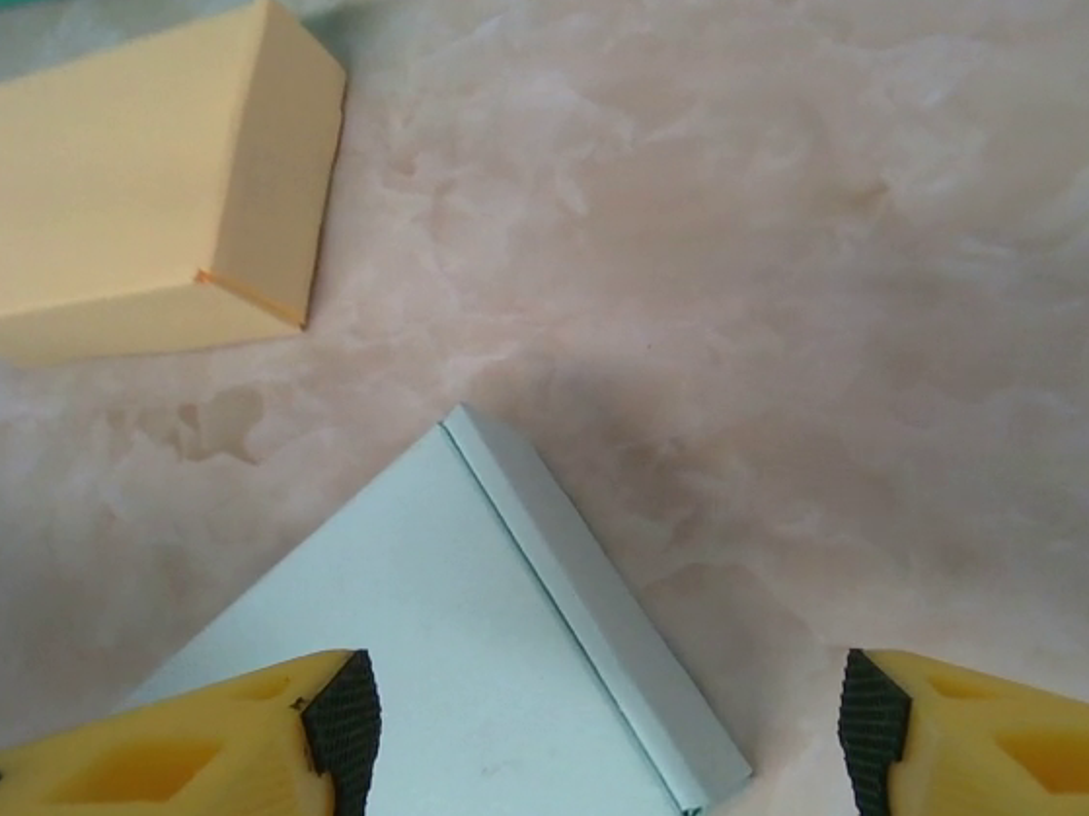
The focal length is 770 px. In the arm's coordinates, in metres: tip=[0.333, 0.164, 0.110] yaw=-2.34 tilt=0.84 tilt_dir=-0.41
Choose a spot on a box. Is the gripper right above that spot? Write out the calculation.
Box: pixel (158, 168)
Spot straight below the gripper: (764, 672)
Gap right in the image ≈ -0.171 m
Gap up in the image ≈ 0.153 m
Image right, in the arm's axes = (cos(yaw), sin(yaw)) = (cos(-2.34), sin(-2.34)) = (-0.696, -0.718)
Image up, in the arm's axes = (-sin(yaw), cos(yaw)) = (0.718, -0.696)
Move = gap right × image right + gap up × image up = -0.171 × (-0.696, -0.718) + 0.153 × (0.718, -0.696) = (0.229, 0.016) m
Target = tip + move = (0.333, 0.164) + (0.229, 0.016) = (0.562, 0.180) m
Length of the move = √(0.229² + 0.016²) = 0.230 m
Lined up (within 0.02 m)? 0.230 ≥ 0.02, so no
